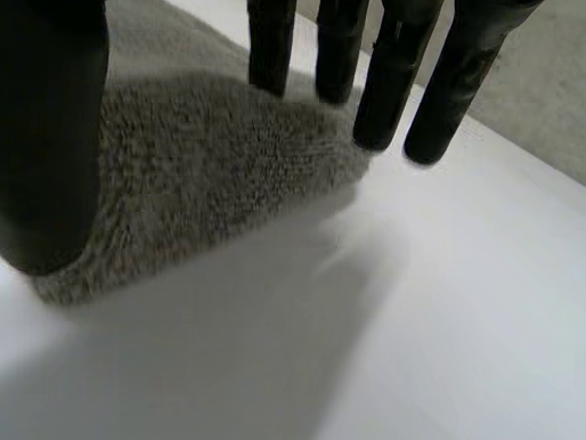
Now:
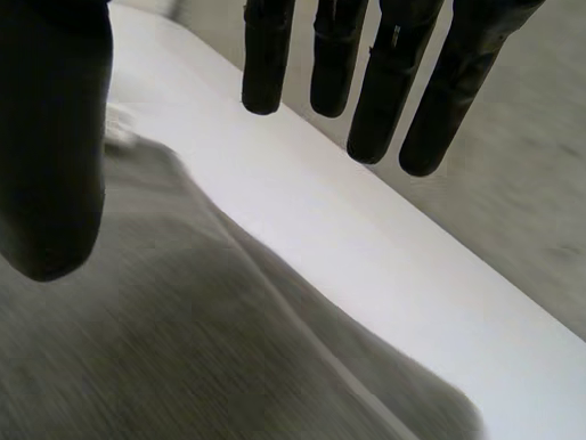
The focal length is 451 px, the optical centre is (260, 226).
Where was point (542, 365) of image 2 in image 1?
[473, 152]
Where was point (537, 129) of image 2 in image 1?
out of view
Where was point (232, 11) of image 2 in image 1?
out of view
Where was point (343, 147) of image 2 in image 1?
out of view
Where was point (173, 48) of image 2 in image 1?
out of view
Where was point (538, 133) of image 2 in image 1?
out of view
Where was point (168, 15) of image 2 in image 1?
out of view
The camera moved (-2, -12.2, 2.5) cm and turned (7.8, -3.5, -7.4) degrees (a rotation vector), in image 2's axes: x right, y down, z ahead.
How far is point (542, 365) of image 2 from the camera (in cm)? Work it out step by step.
In image 1: (473, 152)
Lens distortion: small
Without the rotation = (473, 152) rotated by (-7.8, 3.5, 7.4) degrees = (510, 243)
Disparity in y = 243 - 365 = -122 px
Pixels from centre = 243 - 226 = 17 px
Depth = (focal length * move down - pixels from centre * move ahead) / disparity = (451 * (-12.2) - 17 * 2.5) / (-122) = (-5502.2 - 42.5) / (-122) = -5544.7 / (-122) = 45.4 cm
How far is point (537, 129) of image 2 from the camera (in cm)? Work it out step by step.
In image 1: out of view, so can't triangulate
Estimated depth ~ 54.2 cm
